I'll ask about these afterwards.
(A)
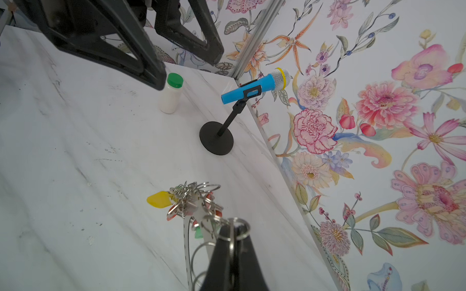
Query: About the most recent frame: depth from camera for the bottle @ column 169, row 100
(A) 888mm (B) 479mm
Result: B
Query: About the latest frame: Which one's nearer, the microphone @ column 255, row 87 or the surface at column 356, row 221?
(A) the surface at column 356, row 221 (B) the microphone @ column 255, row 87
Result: B
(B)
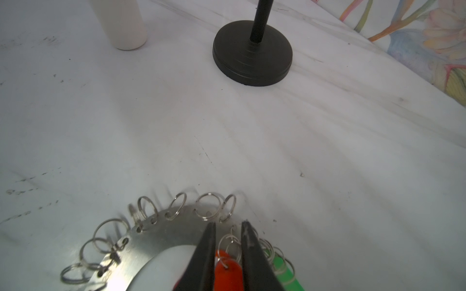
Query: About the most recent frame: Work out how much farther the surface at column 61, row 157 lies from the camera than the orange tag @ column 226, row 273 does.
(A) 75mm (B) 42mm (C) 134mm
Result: B
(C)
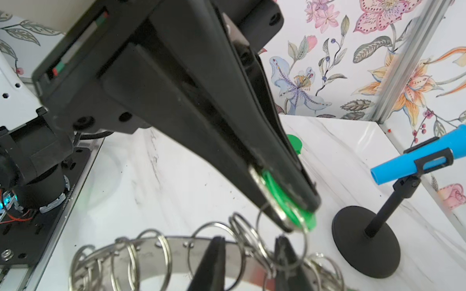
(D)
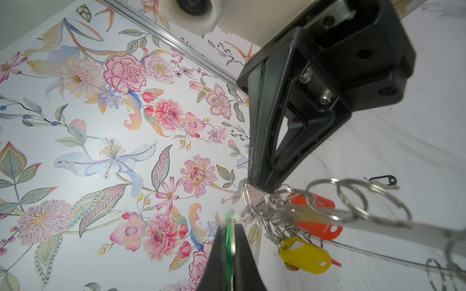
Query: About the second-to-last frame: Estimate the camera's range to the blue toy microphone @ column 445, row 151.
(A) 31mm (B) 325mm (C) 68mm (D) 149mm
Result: B
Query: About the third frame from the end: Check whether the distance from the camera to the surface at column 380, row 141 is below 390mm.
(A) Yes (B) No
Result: A
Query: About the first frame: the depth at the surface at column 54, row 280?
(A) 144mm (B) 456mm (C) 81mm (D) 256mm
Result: D
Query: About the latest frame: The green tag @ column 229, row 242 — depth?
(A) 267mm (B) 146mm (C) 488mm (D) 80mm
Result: D
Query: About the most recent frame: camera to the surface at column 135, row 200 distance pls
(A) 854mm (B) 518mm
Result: B
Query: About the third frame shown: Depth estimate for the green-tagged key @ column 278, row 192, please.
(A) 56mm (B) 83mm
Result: B
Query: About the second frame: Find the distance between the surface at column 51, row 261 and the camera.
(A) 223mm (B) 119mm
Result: B
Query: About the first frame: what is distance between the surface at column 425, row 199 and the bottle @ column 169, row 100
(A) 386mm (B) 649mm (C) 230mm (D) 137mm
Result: B
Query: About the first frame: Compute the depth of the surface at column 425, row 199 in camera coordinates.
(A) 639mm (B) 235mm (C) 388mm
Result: C
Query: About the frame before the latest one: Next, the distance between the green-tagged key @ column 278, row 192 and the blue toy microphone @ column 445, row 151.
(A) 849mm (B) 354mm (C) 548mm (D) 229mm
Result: B
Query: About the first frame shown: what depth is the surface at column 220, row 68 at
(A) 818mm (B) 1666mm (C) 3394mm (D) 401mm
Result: A
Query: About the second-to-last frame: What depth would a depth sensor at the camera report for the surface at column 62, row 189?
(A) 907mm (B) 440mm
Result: B
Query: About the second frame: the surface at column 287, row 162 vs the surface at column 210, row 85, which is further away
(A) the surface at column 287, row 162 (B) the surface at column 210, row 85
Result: B
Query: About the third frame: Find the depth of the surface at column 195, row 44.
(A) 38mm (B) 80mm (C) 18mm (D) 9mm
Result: B
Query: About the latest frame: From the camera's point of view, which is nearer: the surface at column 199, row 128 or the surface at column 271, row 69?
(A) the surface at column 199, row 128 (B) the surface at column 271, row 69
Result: B
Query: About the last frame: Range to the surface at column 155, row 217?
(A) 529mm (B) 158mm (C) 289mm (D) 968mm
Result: A
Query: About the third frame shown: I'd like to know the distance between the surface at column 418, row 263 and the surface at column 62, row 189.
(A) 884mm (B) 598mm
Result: B
